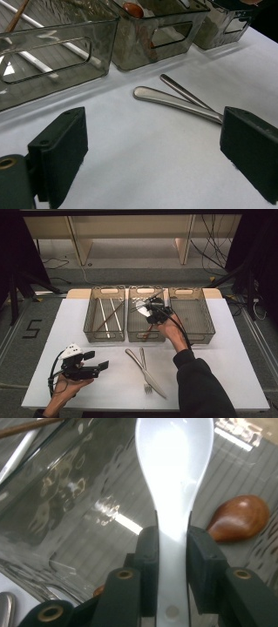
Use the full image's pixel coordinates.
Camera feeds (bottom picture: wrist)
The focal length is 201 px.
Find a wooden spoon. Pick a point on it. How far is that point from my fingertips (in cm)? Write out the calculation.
Where the fingertips would meet: at (170, 540), depth ≈ 11.2 cm
Wooden spoon: at (237, 517), depth ≈ 17.9 cm
Forward = object depth − fingertip depth = 17.9 − 11.2 = 6.7 cm
Right of the fingertips ≈ 6.6 cm
Down from the fingertips ≈ -1.6 cm
Total distance = √(forward² + right² + down²) = √(6.7² + 6.6² + (-1.6)²) = 9.5 cm
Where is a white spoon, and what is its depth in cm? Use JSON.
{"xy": [173, 459], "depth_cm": 8.2}
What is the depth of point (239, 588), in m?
0.060
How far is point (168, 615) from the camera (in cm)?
8.5
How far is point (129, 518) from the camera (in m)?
0.193
